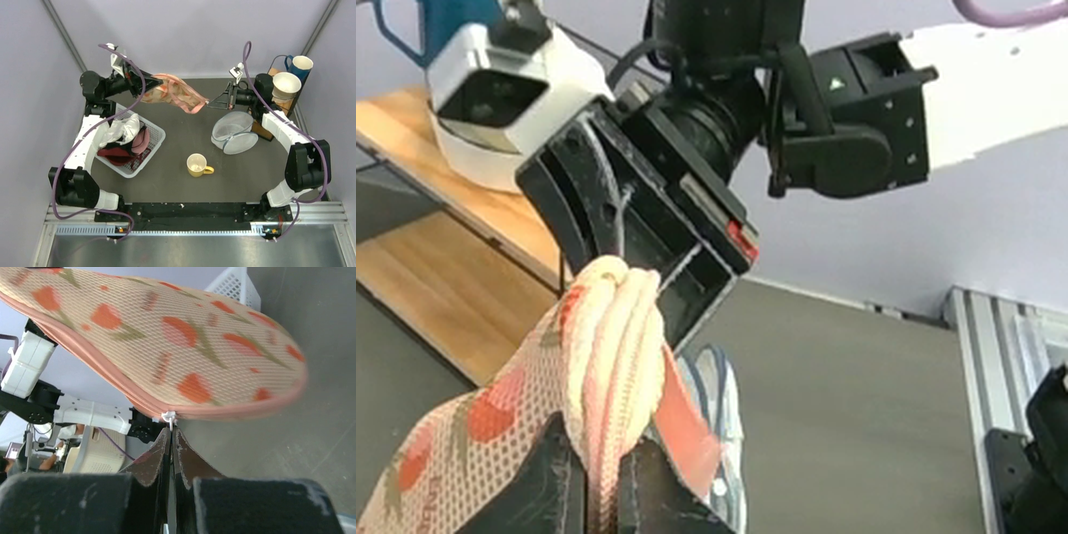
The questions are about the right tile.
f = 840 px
> From the viewpoint of this shot, is the folded fabric located at (610, 372) under 10 inches away?
A. No B. Yes
B. Yes
> From the viewpoint of this shot, is the spot at pixel (875, 121) under 40 inches away?
A. No B. Yes
B. Yes
> From the viewpoint of this shot, is the spot at pixel (1053, 80) under 27 inches away?
A. Yes B. No
A. Yes
> From the viewpoint of this shot, is the spot at pixel (880, 459) under 20 inches away?
A. No B. Yes
A. No
